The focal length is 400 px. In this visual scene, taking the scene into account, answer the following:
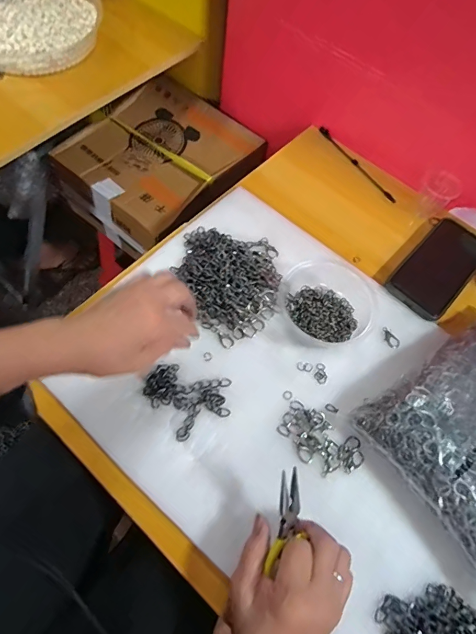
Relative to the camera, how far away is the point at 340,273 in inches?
20.87

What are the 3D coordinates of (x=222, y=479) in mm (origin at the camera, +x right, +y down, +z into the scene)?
(-17, 173, 424)

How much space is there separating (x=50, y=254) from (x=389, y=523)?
1050mm

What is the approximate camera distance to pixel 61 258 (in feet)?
3.63

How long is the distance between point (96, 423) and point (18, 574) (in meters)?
0.15

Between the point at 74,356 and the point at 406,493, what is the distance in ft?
1.19

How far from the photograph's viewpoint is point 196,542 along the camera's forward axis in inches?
15.58

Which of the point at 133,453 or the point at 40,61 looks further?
the point at 40,61

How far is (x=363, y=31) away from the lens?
22.61 inches

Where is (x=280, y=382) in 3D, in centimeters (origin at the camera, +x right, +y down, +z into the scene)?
(4.9, 7.8, 47.4)

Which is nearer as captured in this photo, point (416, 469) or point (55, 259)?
point (416, 469)

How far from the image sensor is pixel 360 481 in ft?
1.43

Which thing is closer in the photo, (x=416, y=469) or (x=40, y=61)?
(x=416, y=469)

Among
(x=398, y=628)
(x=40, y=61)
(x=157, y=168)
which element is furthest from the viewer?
(x=157, y=168)

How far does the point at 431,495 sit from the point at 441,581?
8.3 cm

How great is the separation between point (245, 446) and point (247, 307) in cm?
16.7

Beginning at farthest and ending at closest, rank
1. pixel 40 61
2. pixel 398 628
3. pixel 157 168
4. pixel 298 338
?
pixel 157 168
pixel 40 61
pixel 298 338
pixel 398 628

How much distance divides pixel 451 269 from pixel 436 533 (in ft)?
1.20

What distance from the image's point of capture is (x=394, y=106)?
615mm

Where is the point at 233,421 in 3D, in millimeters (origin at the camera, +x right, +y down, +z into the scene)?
(-6, 118, 448)

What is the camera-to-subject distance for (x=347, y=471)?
0.44m

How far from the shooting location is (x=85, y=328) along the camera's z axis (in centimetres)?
34.3

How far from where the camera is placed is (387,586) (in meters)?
0.40
